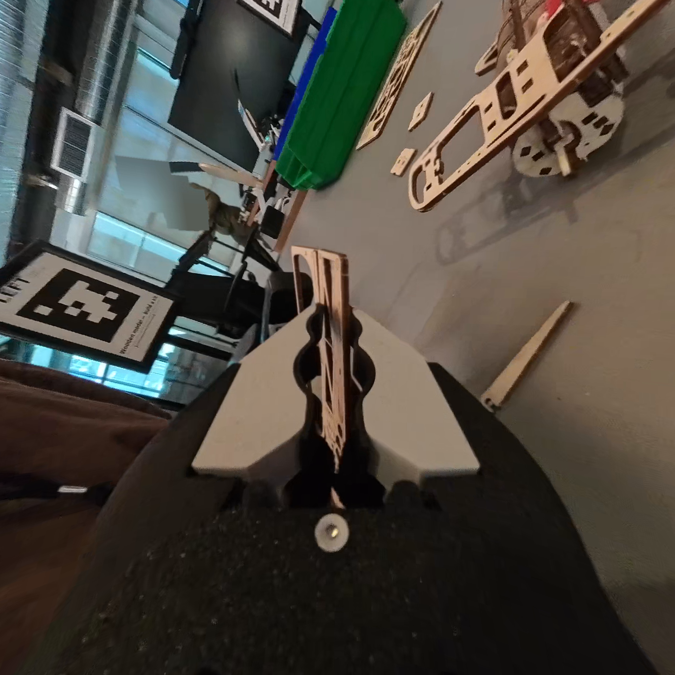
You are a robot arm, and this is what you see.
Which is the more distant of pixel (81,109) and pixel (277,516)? Pixel (81,109) is further away.
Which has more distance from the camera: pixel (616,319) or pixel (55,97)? Pixel (55,97) lies farther out.
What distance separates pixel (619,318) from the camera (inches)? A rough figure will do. 4 inches.
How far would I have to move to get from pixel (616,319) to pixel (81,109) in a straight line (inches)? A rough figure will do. About 207 inches apart.
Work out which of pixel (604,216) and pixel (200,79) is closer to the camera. That would be pixel (604,216).
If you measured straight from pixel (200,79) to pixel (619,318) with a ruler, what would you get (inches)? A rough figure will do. ~167 inches
